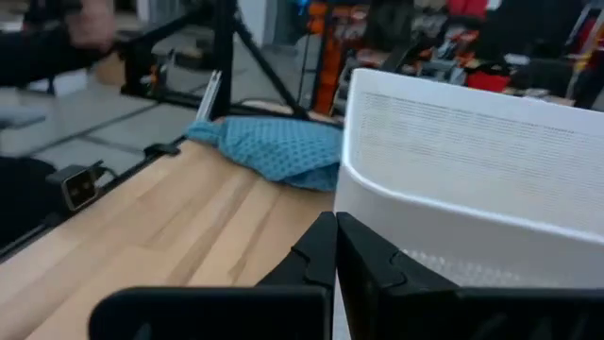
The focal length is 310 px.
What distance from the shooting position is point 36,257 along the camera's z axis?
319mm

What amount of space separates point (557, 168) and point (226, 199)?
0.43 metres

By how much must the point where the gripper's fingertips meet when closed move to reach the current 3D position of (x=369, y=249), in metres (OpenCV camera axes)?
(0.005, 0.000, -0.036)

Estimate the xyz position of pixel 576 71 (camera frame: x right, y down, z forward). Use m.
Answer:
(1.836, -0.670, 2.040)

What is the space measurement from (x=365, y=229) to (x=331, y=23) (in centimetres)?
254.8

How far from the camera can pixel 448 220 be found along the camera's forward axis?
0.11 m

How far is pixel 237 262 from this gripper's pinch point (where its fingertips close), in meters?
0.28

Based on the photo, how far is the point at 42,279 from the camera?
29.9cm

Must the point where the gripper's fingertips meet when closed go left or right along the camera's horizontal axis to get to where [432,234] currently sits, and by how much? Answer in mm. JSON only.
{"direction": "right", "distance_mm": 38}

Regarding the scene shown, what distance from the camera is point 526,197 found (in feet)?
1.22

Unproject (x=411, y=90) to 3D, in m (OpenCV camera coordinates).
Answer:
(0.128, -0.096, 0.362)

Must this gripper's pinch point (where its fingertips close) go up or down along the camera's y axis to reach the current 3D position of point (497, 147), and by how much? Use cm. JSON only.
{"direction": "up", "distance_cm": 4.6}

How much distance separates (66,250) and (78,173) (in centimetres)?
9.6

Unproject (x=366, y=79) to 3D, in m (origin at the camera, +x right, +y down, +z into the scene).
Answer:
(0.075, -0.108, 0.361)

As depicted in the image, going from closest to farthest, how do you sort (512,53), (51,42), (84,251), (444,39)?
(84,251), (51,42), (444,39), (512,53)

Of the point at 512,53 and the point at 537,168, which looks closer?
the point at 537,168

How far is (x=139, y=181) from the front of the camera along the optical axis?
0.46 m

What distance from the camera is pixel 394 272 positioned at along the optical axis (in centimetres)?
6.2

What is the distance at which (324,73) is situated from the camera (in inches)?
98.31

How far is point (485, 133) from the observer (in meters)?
0.36

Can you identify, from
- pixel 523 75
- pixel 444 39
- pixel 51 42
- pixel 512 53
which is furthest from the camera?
pixel 512 53

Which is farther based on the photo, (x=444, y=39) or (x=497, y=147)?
(x=444, y=39)

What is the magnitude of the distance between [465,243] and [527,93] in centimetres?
272.8

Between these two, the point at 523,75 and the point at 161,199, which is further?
the point at 523,75

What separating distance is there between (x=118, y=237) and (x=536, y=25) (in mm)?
4318

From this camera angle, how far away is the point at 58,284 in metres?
0.30

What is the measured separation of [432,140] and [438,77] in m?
1.89
